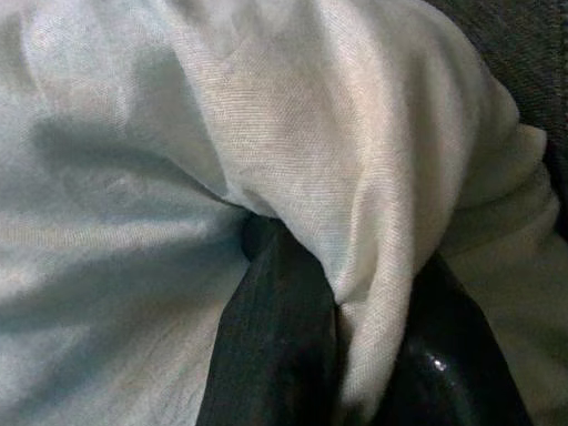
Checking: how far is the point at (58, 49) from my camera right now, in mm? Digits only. 78
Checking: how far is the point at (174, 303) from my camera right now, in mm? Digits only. 92
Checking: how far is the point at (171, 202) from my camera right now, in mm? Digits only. 83
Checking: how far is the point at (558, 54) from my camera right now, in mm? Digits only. 105
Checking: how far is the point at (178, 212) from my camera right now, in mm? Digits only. 85
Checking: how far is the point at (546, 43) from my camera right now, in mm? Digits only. 108
